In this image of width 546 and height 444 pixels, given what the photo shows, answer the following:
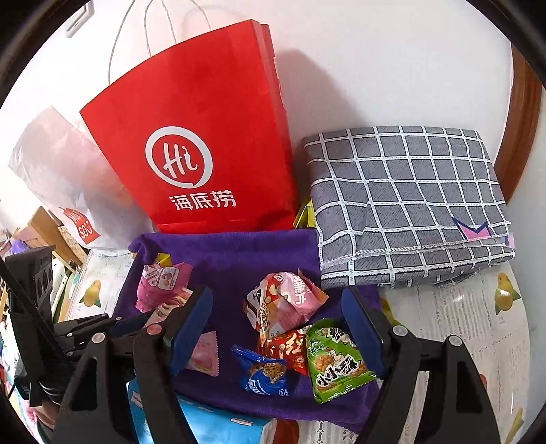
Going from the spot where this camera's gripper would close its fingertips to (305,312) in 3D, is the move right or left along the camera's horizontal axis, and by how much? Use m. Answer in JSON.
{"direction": "right", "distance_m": 0.025}

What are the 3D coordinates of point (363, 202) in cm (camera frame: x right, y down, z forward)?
(10.2, -3.6, 23.3)

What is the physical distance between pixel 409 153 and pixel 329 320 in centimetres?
25.9

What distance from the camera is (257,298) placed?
0.646ft

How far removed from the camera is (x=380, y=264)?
0.187m

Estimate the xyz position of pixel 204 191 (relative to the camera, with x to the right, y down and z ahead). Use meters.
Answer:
(-0.087, -0.049, 0.235)

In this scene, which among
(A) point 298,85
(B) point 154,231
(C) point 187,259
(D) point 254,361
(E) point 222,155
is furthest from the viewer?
(B) point 154,231

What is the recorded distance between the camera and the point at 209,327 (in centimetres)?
22.9

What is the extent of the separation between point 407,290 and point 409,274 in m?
0.052

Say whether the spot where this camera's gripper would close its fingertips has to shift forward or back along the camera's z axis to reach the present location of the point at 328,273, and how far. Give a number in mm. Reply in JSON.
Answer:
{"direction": "forward", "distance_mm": 74}

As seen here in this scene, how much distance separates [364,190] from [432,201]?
103 mm

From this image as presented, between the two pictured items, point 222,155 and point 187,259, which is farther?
point 187,259

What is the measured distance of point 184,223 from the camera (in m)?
0.291

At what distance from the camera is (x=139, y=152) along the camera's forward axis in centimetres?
18.9

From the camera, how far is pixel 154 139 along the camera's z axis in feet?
0.581

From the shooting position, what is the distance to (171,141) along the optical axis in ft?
0.591

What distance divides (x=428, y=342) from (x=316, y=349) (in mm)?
111

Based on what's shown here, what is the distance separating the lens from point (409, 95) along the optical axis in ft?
0.717

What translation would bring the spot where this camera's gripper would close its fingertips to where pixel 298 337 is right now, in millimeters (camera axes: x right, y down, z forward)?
(20, 67, 58)

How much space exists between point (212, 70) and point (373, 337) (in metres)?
0.206

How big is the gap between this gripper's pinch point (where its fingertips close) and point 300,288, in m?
0.071

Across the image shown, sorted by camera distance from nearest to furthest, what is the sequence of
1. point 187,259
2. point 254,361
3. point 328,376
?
point 328,376
point 254,361
point 187,259

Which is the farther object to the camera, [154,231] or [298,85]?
[154,231]

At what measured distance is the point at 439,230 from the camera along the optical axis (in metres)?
0.200

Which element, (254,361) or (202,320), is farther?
(254,361)

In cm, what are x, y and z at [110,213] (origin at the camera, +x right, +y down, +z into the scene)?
(-26.8, -3.0, 25.7)

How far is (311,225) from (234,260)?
0.115 m
